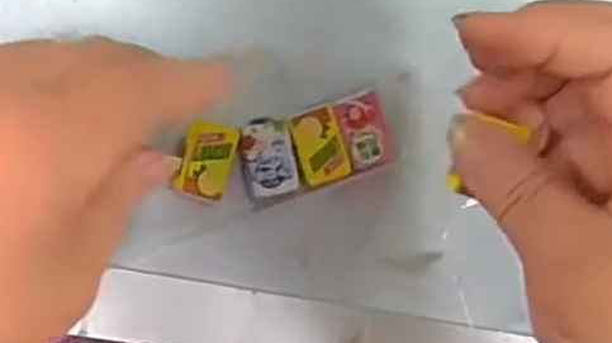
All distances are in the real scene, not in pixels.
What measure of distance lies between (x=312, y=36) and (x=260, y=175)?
58 millimetres

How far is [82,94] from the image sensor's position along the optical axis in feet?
0.675

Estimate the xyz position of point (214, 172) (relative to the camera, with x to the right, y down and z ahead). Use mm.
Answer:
(-31, 0, 280)

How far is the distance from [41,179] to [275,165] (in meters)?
0.104

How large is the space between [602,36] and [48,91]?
13.9 centimetres

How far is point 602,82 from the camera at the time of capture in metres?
0.219

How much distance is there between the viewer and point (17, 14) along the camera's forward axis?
0.884 ft

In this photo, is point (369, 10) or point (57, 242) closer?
point (57, 242)

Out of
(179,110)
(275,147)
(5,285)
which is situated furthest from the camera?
(275,147)

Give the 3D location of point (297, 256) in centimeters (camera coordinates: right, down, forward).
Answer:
(-0.3, 3.0, 29.9)

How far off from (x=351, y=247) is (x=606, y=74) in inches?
4.61

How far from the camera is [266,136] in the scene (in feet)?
0.934

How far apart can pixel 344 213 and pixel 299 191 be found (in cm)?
2.2

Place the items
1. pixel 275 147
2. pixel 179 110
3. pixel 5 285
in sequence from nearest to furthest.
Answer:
pixel 5 285 → pixel 179 110 → pixel 275 147

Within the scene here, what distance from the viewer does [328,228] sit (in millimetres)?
303

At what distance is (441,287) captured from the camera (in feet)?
1.007

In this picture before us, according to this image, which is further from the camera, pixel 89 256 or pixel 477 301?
pixel 477 301

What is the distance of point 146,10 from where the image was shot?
286 millimetres

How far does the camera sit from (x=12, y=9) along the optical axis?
26.9 centimetres

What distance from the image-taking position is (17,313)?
19.5 centimetres

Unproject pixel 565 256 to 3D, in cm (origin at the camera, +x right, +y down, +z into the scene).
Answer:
(6.7, 2.2, 22.1)

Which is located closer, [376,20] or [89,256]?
[89,256]
